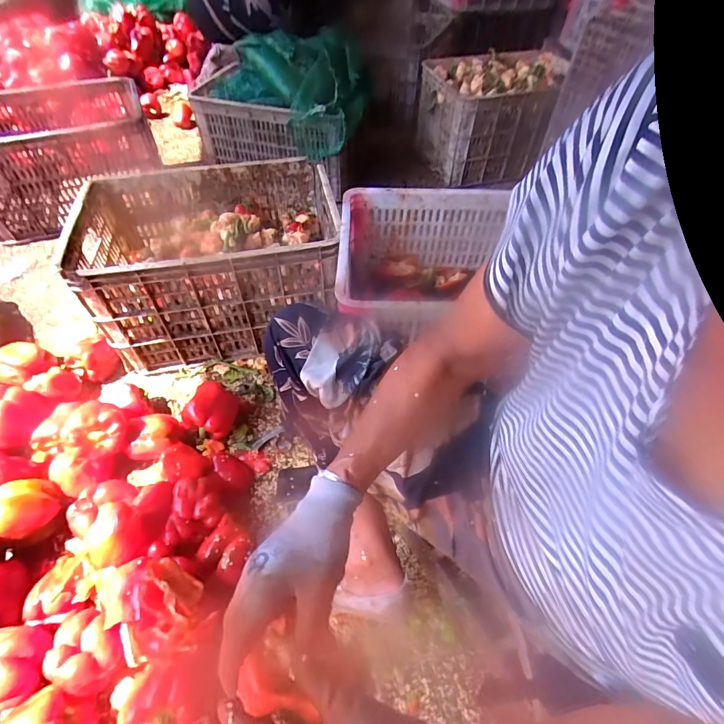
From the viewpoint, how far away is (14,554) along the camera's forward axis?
0.659m

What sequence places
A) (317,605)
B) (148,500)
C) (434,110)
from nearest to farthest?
(317,605) < (148,500) < (434,110)

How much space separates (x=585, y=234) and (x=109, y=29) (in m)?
2.549

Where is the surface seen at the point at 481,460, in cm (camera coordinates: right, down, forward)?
(14.4, 11.9, 48.6)

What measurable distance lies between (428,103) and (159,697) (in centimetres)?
168.0

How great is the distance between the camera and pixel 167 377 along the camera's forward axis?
3.037 feet

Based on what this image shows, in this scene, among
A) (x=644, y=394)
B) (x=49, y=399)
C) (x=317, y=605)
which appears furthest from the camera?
(x=49, y=399)

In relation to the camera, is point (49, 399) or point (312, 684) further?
point (49, 399)

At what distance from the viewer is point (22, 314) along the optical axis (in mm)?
1063

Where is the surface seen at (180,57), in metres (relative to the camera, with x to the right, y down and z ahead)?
(-0.974, -1.632, 2.171)

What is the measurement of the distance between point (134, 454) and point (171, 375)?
0.241 meters

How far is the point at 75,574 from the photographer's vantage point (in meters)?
0.617

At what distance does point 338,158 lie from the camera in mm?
1266

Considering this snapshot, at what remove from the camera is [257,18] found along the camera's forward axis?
4.479ft

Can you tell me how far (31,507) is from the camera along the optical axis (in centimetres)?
63.3

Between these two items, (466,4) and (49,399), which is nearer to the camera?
(49,399)

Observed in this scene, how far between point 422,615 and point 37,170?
1.468 m

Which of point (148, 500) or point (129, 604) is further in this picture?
point (148, 500)

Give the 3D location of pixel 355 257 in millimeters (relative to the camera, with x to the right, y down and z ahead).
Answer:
(-15, -248, 961)

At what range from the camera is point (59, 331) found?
3.316ft

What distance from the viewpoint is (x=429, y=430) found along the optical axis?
46.0 cm

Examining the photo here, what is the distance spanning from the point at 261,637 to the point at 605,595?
0.821 ft

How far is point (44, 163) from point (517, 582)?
1510 mm
